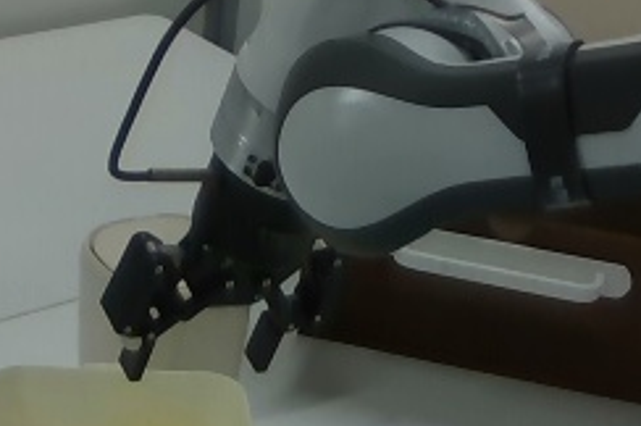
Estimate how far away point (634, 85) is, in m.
0.642
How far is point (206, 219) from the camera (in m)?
0.912
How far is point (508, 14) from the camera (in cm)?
76.9
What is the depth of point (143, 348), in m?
0.969
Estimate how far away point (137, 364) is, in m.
0.977
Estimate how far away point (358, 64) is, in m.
0.710
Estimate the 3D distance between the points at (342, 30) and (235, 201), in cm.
12.7
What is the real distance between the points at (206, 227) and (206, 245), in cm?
1.3
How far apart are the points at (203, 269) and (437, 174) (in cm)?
25.6
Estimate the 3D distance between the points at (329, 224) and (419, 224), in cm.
4.3
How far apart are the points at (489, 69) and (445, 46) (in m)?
0.057
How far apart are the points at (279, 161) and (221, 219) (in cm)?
15.9
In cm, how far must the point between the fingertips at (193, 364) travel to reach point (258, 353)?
4.4
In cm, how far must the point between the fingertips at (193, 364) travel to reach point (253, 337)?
4.5
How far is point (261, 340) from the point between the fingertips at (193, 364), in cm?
4.7
